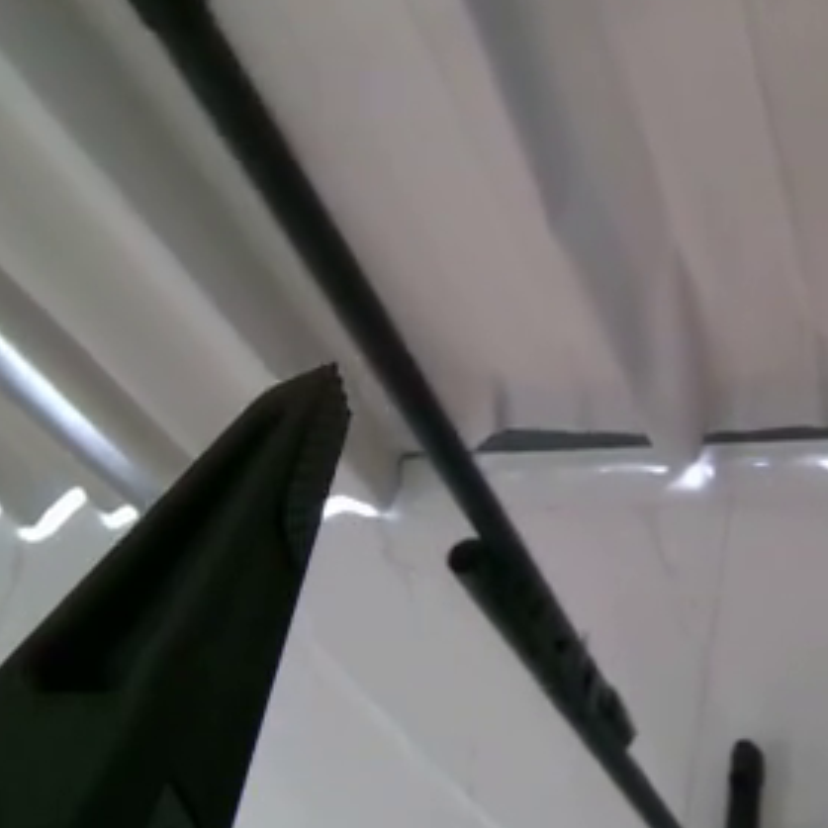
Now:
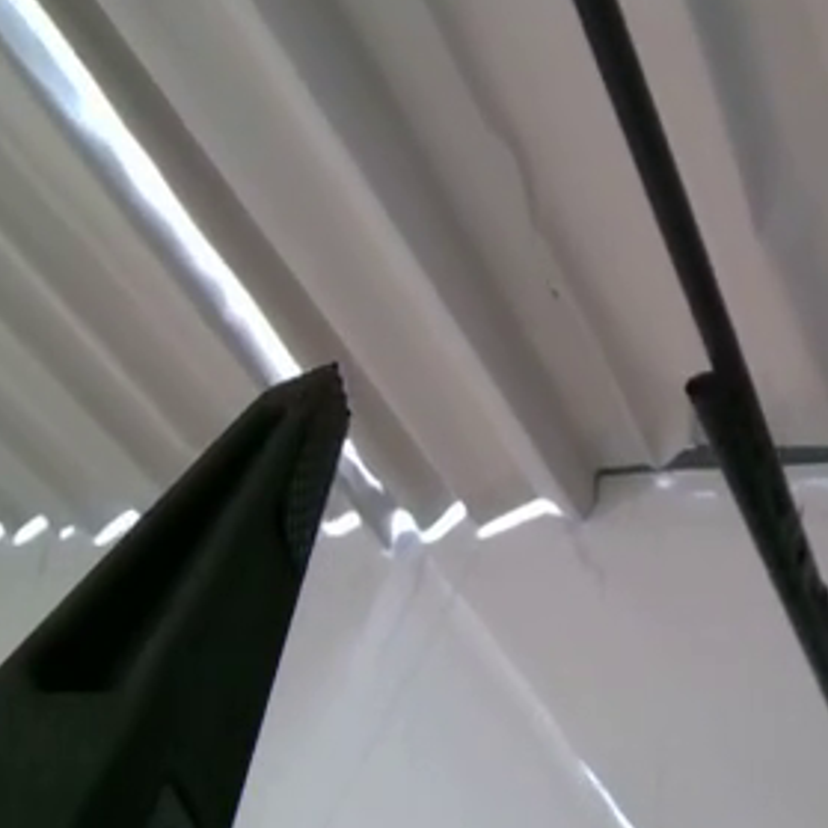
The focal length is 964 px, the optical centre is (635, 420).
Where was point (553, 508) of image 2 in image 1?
[352, 499]
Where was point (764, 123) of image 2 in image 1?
[554, 118]
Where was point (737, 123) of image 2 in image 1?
[525, 119]
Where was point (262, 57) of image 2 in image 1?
out of view
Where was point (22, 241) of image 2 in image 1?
out of view
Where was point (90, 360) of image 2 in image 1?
out of view
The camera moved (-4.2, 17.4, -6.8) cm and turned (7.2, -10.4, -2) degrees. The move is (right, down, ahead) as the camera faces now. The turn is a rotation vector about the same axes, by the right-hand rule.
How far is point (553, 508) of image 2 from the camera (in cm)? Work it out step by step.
Same point in image 1: (352, 499)
Lens distortion: small
Corrected for the turn = (352, 499) rotated by (-7.2, 10.4, 2) degrees = (527, 611)
Shift in y = 611 - 508 = 103 px
Pixels from centre = 611 - 420 = 191 px
Depth = (focal length * move down - pixels from centre * move ahead) / shift = (964 * 17.4 - 191 * (-6.8)) / 103 = (16773.6 - (-1298.8)) / 103 = 18072.4 / 103 = 175.5 cm
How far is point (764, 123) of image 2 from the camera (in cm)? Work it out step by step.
Same point in image 1: (554, 118)
Lens distortion: small
Corrected for the turn = (554, 118) rotated by (-7.2, 10.4, 2) degrees = (738, 247)
Shift in y = 247 - 123 = 124 px
Pixels from centre = 247 - 420 = -173 px
Depth = (focal length * move down - pixels from centre * move ahead) / shift = (964 * 17.4 - (-173) * (-6.8)) / 124 = (16773.6 - 1176.4) / 124 = 15597.2 / 124 = 125.8 cm
